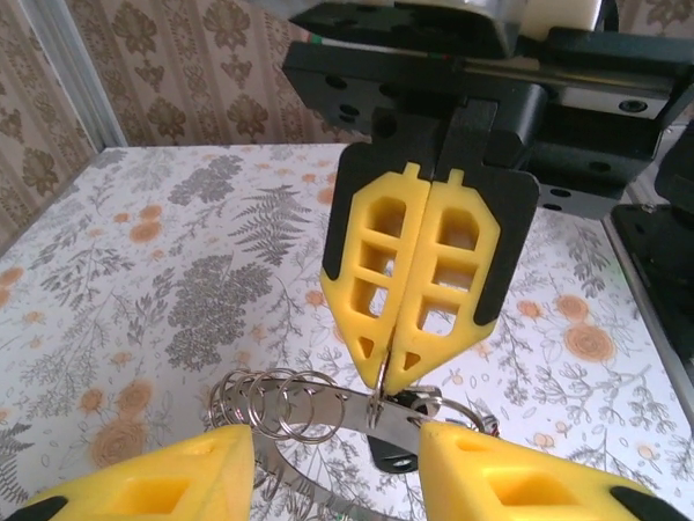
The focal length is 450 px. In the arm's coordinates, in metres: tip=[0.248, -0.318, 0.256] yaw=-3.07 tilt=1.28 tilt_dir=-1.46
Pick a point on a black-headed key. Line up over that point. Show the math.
Black-headed key: pixel (395, 452)
Going straight down, the gripper lands: below the picture
Error right in the picture ≈ 0.013 m
Error up in the picture ≈ 0.019 m
Picture right, in the arm's axes = (cos(yaw), sin(yaw)) = (cos(-3.07), sin(-3.07)) = (-0.997, -0.072)
Picture up, in the arm's axes = (-sin(yaw), cos(yaw)) = (0.072, -0.997)
Move = error right · picture right + error up · picture up = 0.013 · (-0.997, -0.072) + 0.019 · (0.072, -0.997) = (-0.012, -0.020) m
New position = tip + move = (0.248, -0.318) + (-0.012, -0.020) = (0.236, -0.338) m
Distance to move = √((-0.012)² + (-0.020)²) = 0.023 m
Lined up to begin with (within 0.02 m)? 0.023 ≥ 0.02, so no
